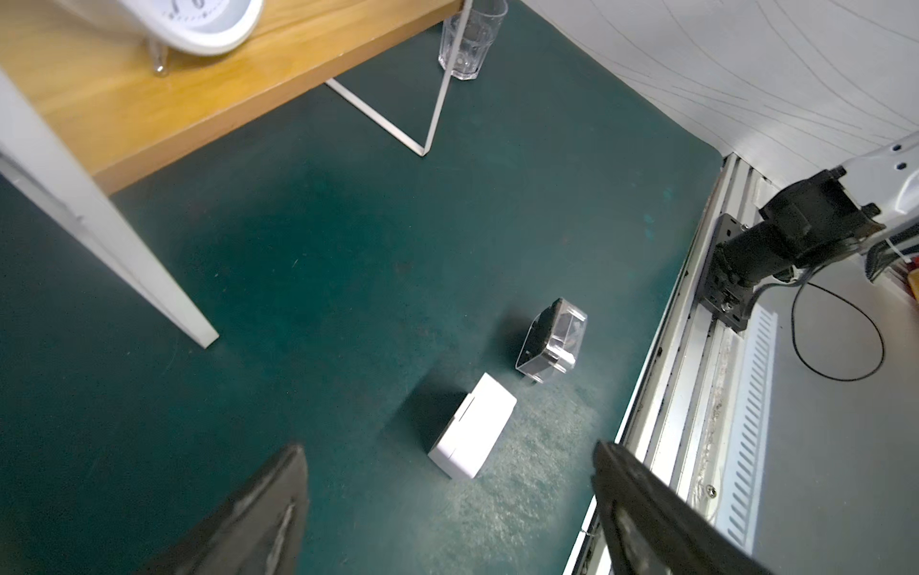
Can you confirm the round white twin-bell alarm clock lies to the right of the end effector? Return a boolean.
false

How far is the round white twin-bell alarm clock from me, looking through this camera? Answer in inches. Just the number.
4.9

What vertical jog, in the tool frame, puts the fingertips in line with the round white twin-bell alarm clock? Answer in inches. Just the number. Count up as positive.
+4.5

